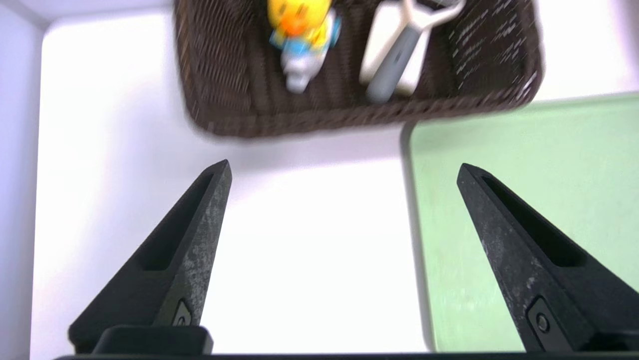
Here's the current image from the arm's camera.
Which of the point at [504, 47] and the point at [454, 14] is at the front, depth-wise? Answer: point at [504, 47]
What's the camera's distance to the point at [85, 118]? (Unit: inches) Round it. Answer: 15
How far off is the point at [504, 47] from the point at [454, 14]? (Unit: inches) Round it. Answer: 3
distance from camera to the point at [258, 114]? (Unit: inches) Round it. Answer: 14
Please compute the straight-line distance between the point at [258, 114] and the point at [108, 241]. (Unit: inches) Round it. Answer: 9
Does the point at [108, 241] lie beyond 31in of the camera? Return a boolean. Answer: False
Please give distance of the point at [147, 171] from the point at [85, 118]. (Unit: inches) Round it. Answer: 4
